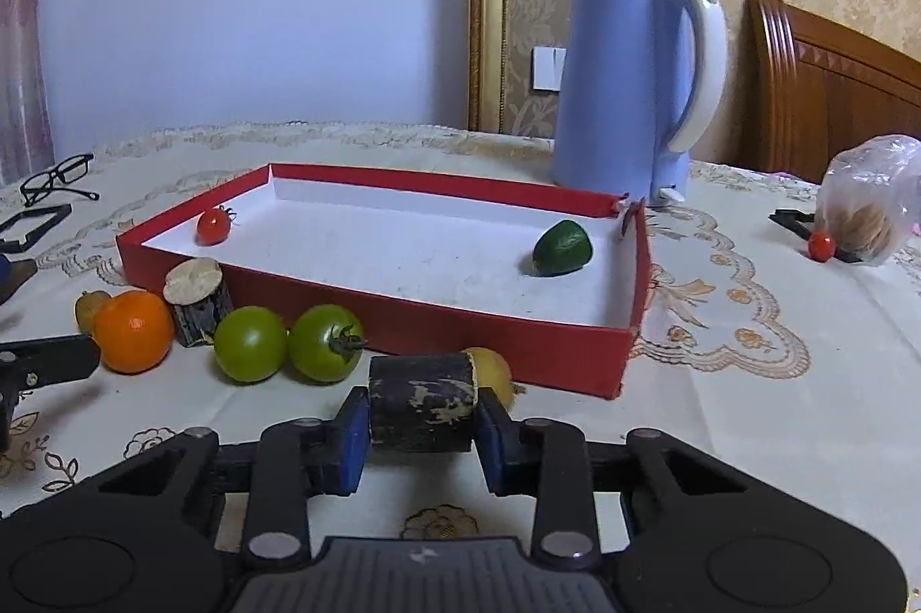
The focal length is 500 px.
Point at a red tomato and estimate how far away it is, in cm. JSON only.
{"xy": [214, 223], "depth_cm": 34.8}
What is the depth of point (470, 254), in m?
0.33
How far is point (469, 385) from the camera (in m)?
0.14
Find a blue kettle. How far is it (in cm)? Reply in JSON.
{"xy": [643, 75], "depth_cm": 39.6}
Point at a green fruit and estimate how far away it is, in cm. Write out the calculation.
Position in the image: (251, 336)
Endpoints: (250, 306), (250, 382)
Apparent span = 382 - 306 = 76 px
True span ≈ 3.4 cm
Distance from the camera = focal length · true span / apparent span = 500 · 3.4 / 76 = 22.4 cm
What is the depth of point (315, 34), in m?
1.01
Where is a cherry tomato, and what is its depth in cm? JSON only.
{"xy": [820, 243], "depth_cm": 33.0}
